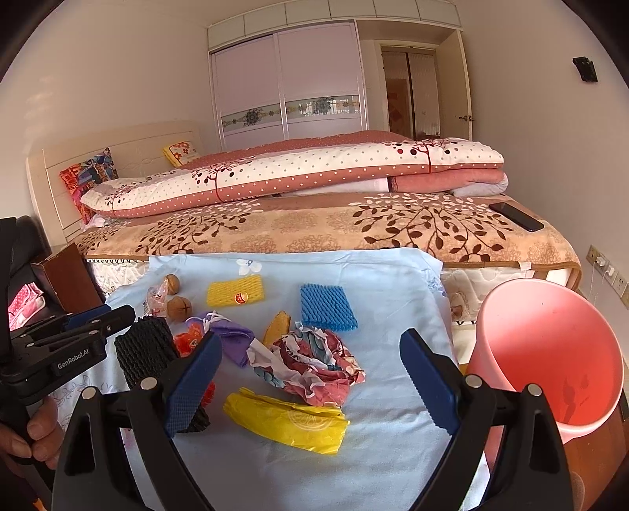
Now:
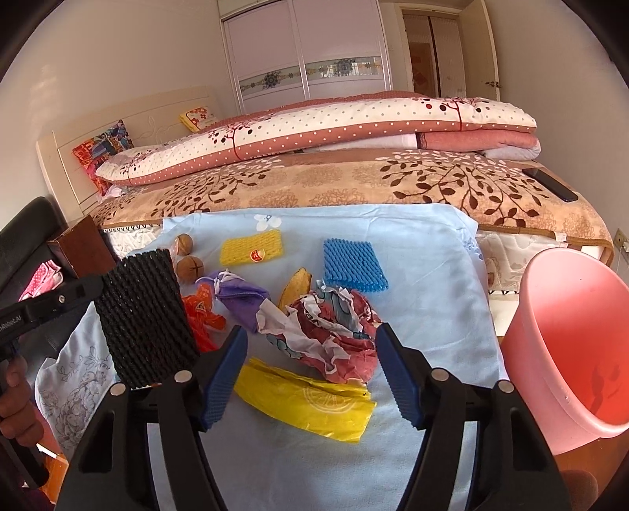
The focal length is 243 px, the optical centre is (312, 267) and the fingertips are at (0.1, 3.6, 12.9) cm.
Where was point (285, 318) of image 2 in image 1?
[270, 354]
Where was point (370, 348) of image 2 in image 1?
[342, 378]
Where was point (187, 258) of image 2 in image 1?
[177, 298]
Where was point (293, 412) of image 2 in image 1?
[279, 431]
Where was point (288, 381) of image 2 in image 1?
[275, 406]
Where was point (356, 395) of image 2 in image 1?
[332, 415]
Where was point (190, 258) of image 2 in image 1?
[179, 298]
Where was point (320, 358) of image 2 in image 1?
[301, 386]
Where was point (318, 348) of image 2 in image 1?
[299, 378]
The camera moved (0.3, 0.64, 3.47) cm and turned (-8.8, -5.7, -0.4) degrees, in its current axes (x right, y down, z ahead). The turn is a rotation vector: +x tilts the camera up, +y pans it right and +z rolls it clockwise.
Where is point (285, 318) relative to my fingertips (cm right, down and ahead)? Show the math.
Same point in image 1: (270, 354)
Lens distortion: too large to triangulate
Depth by eye ~ 13.9 cm
Right of the camera = (x - centre x) * depth / focal length = (285 - 312) * 13.9 / 243 = -1.5 cm
Down from the camera = (y - centre y) * depth / focal length = (318 - 267) * 13.9 / 243 = 2.9 cm
From the fingertips = (right, down, depth) - fingertips = (-1.5, 2.9, 13.9) - (0.1, 3.6, 12.9) = (-1.6, -0.7, 1.0) cm
Is that point where the fingertips would close? maybe
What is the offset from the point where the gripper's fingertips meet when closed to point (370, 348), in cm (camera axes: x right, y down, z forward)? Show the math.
Same point in image 1: (342, 378)
Lens distortion: too large to triangulate
Depth by eye ~ 15.2 cm
Right of the camera ~ 3.9 cm
Down from the camera ~ 5.4 cm
From the fingertips = (right, down, depth) - fingertips = (3.9, 5.4, 15.2) - (0.1, 3.6, 12.9) = (3.8, 1.8, 2.3) cm
Is that point where the fingertips would close? no
